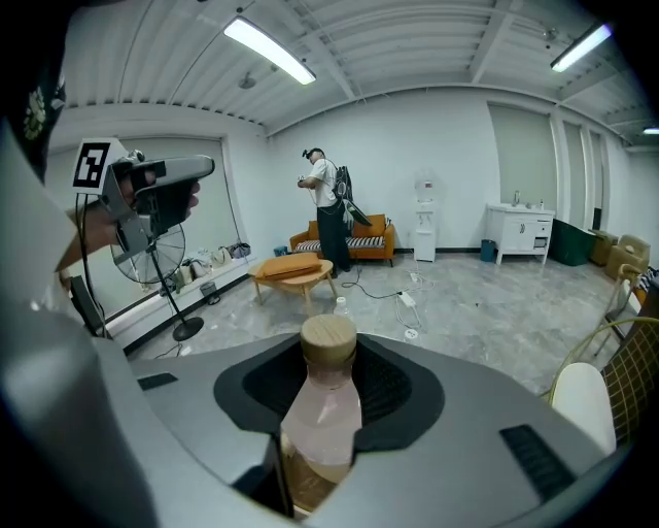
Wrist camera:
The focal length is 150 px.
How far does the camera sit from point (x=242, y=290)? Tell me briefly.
That's 2.34 m.
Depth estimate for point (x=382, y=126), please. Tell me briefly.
Close to 2.05 m.
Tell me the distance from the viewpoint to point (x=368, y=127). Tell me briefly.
Around 2.15 m.
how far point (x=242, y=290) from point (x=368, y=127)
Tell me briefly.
About 3.41 m, straight-line.
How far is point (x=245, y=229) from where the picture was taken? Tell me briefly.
It's roughly 2.70 m from the lens.
